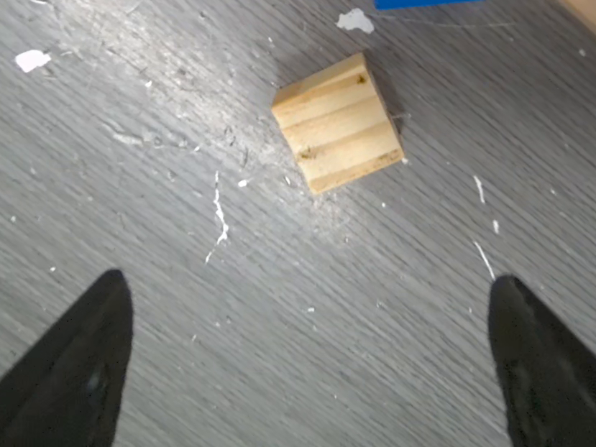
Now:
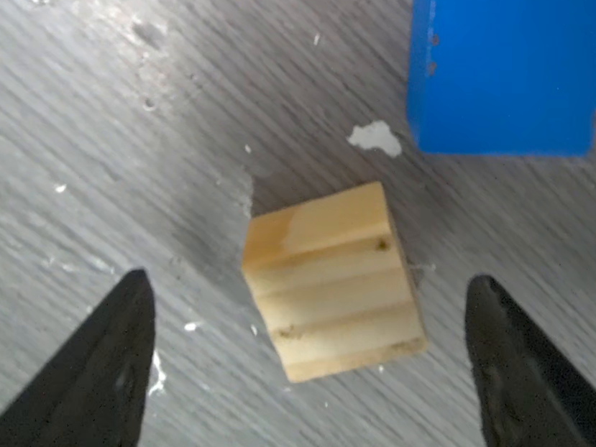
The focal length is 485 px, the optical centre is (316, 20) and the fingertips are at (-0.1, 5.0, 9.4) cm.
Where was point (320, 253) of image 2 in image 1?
[321, 90]
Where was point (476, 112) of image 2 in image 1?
out of view
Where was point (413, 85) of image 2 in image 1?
out of view
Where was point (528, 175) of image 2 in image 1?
[464, 36]
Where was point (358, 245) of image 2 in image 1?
[345, 82]
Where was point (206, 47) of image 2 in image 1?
out of view
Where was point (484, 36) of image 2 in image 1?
out of view
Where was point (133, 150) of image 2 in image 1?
[195, 50]
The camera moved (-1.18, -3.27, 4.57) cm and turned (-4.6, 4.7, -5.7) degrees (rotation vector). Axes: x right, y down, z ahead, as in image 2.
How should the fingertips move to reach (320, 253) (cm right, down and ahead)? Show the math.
In image 1: (321, 90)
Lens distortion: small
Without the rotation = (321, 90) rotated by (4.6, -4.7, 5.7) degrees = (276, 49)
Disparity in y = 49 - 253 = -204 px
Pixels from centre = 49 - 20 = 29 px
Depth = (focal length * move down - pixels from centre * move ahead) / disparity = (485 * (-3.27) - 29 * 4.57) / (-204) = (-1585.95 - 132.53) / (-204) = -1718.48 / (-204) = 8.4 cm
Right of the camera ~ 0.1 cm
Down from the camera ~ 3.8 cm
Offset = (right, down, depth) - fingertips = (0.1, 3.8, 8.4) - (-0.1, 5.0, 9.4) = (0.2, -1.2, -1.0) cm
Between the fingers? maybe
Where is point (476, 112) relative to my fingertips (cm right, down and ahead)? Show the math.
In image 1: out of view, so can't triangulate
Depth by eye ~ 8.0 cm
Right of the camera = (x - centre x) * depth / focal length = (476 - 316) * 8.0 / 485 = 2.6 cm
Down from the camera = (y - centre y) * depth / focal length = (112 - 20) * 8.0 / 485 = 1.5 cm
Offset = (right, down, depth) - fingertips = (2.6, 1.5, 8.0) - (-0.1, 5.0, 9.4) = (2.7, -3.5, -1.4) cm
Between the fingers? no
